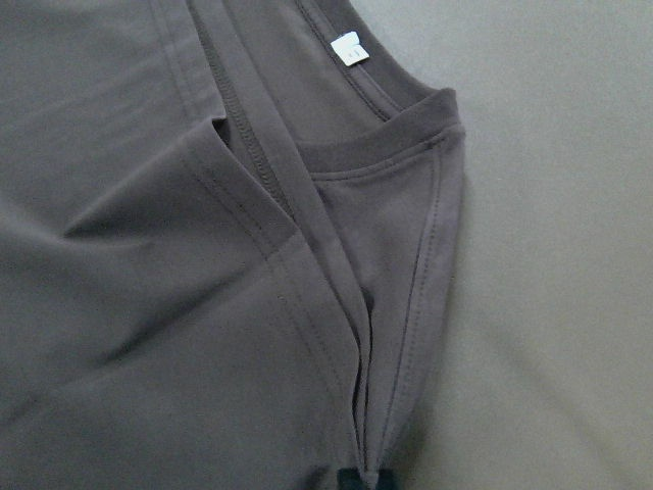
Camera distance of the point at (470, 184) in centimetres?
20.9
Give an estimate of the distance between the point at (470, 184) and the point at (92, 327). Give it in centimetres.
18.2
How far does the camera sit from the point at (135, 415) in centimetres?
19.9
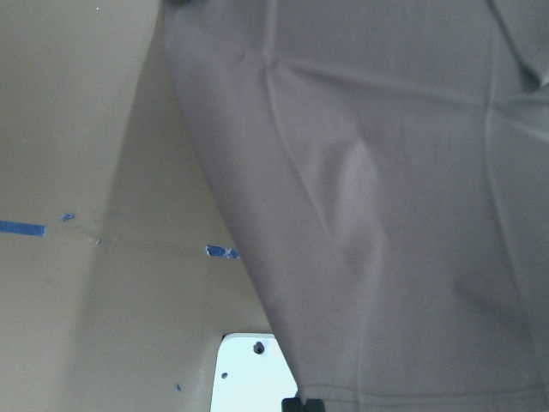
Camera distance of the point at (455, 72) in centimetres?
45.3
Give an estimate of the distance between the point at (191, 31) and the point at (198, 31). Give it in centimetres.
0.6
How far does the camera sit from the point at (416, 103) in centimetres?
43.6
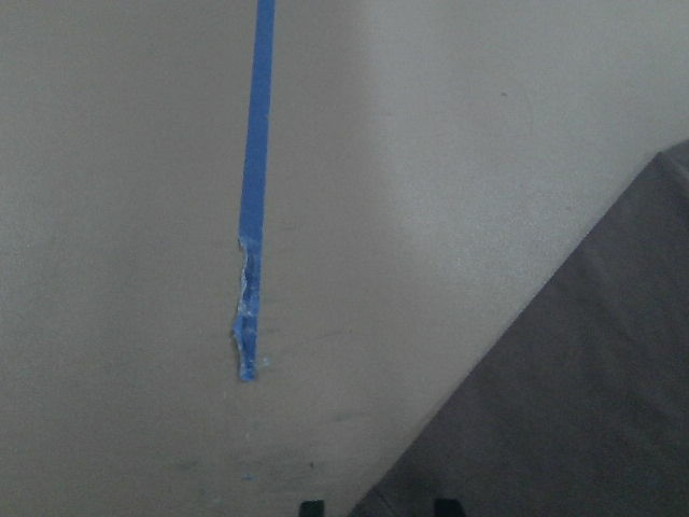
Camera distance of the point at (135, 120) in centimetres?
23.8
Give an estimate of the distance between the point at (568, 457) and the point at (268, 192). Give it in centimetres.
15.3
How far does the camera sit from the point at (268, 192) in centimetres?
21.8
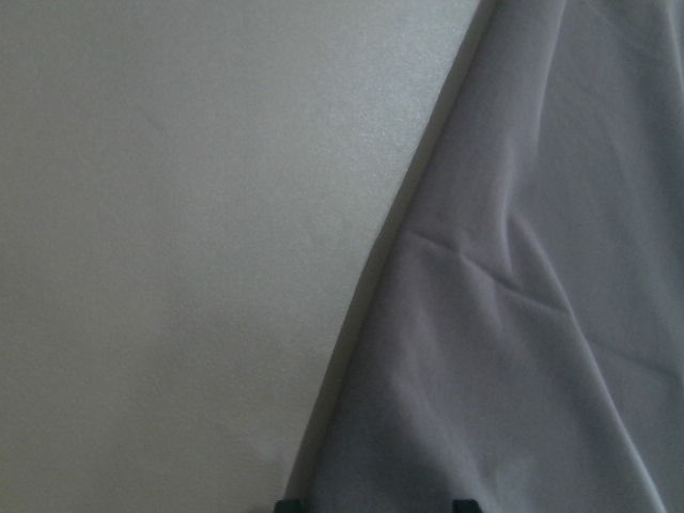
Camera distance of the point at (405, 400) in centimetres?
17.3
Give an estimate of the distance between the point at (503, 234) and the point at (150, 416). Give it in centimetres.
15.0
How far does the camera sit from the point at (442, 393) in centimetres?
18.6
